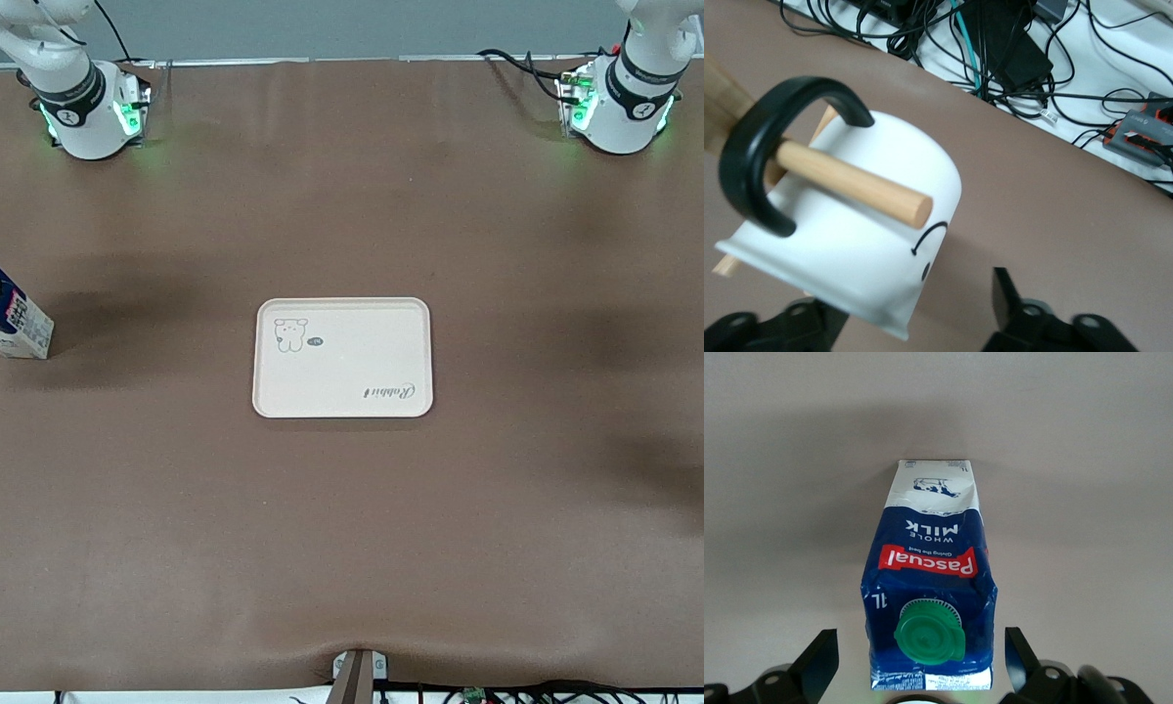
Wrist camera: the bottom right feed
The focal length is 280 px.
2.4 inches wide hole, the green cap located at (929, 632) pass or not yes
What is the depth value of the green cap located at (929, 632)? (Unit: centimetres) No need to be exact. 13
